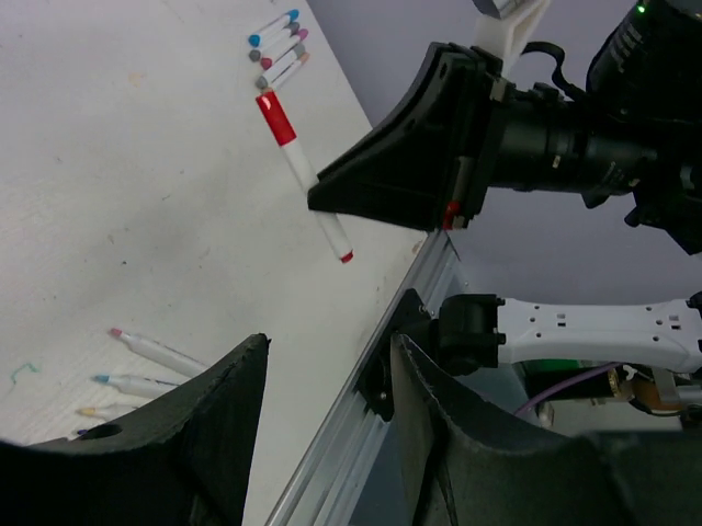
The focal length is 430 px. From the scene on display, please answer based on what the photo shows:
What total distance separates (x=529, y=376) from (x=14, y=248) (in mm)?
977

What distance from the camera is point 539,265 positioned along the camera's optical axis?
76.1 cm

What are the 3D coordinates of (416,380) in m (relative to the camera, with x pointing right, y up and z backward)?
(0.013, -0.026, -0.098)

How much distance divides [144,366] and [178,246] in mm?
104

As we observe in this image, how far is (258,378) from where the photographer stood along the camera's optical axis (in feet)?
0.425

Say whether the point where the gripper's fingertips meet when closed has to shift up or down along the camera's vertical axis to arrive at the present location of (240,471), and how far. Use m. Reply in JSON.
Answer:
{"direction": "down", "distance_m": 0.028}

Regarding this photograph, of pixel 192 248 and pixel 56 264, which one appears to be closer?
pixel 56 264

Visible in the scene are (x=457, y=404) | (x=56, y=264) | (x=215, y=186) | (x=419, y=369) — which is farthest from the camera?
(x=215, y=186)

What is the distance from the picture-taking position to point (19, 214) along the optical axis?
280 millimetres

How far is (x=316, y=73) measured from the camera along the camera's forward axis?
59.1 cm

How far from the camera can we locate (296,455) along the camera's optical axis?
0.419 metres

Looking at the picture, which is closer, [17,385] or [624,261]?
[17,385]

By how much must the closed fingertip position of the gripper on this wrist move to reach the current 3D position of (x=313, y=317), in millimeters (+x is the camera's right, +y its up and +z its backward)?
(-42, -33, -333)

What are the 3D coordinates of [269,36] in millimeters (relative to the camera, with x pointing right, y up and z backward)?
(-110, 284, -524)

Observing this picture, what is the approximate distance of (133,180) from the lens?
1.141 feet

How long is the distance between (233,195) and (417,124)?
253mm

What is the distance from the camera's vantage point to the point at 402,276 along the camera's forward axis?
0.657 m

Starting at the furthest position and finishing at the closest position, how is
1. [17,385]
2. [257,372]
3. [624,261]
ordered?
1. [624,261]
2. [17,385]
3. [257,372]

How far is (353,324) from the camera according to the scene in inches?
21.07

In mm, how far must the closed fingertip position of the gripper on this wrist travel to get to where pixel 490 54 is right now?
176

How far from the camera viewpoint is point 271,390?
41.3 centimetres

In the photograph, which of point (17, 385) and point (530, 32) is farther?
point (17, 385)

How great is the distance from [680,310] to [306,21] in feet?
1.919

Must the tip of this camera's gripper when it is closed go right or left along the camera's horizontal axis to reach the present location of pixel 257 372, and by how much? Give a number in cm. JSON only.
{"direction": "left", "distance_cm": 2.2}

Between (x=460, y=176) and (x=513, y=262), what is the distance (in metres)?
0.583

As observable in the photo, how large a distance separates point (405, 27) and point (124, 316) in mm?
554

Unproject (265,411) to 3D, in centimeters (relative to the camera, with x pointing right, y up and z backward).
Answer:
(-8.7, -13.7, -40.2)
